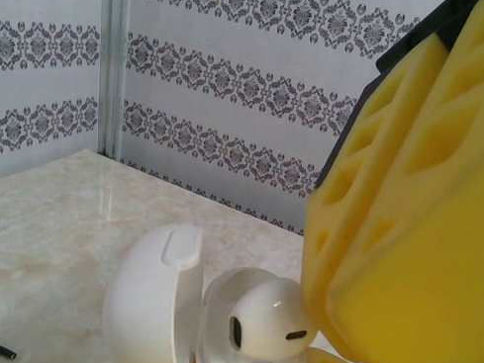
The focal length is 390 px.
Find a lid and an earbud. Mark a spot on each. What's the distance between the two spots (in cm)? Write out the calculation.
Lid: at (151, 304), depth ≈ 6.4 cm
Earbud: at (270, 326), depth ≈ 6.7 cm
Offset across the image ≈ 2.0 cm
Depth offset = 6.7 − 6.4 = 0.3 cm
Distance = √(offset across the image² + depth offset²) = √(2.0² + 0.3²) = 2.0 cm
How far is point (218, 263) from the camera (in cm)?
57.7
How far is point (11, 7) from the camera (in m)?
0.576
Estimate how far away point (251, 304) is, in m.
0.069
